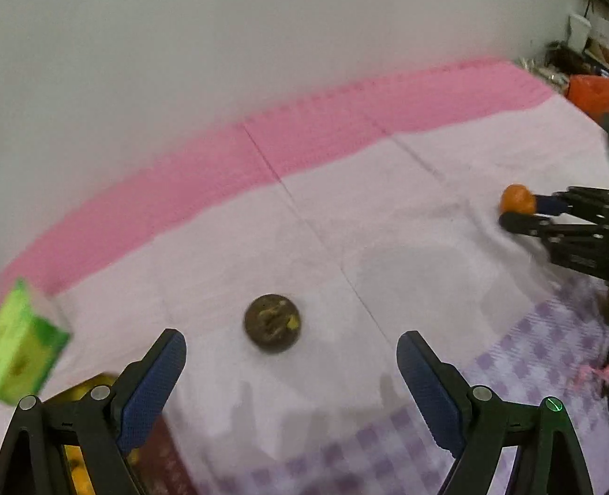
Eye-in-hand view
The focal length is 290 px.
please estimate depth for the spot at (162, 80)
0.284 m

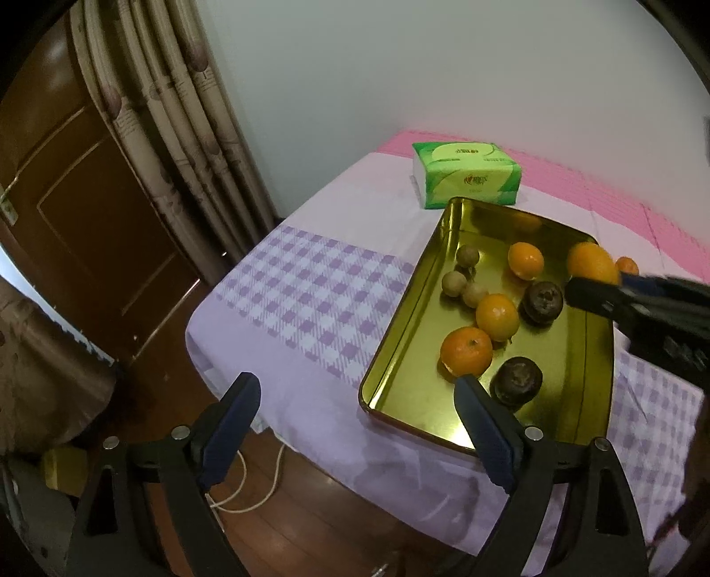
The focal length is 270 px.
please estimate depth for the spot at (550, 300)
0.199 m

